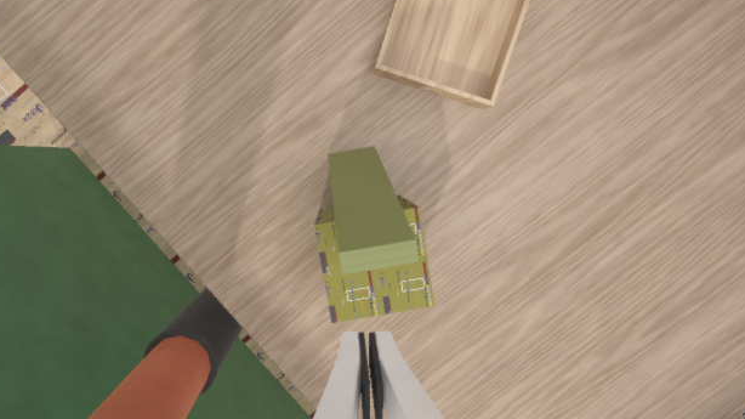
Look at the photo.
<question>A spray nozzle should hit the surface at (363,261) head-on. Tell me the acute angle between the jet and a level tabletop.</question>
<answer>71 deg.</answer>
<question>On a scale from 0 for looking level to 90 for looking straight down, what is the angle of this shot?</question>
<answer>82 deg.</answer>
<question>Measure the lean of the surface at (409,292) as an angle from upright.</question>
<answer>90 deg.</answer>
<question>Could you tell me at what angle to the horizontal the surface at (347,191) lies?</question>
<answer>71 deg.</answer>
